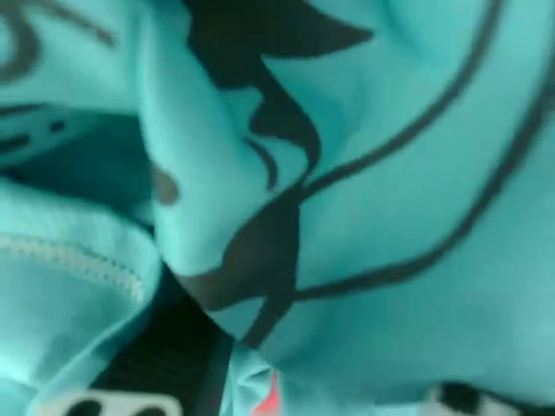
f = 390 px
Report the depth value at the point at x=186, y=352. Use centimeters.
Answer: 9 centimeters
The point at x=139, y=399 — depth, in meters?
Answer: 0.07 meters
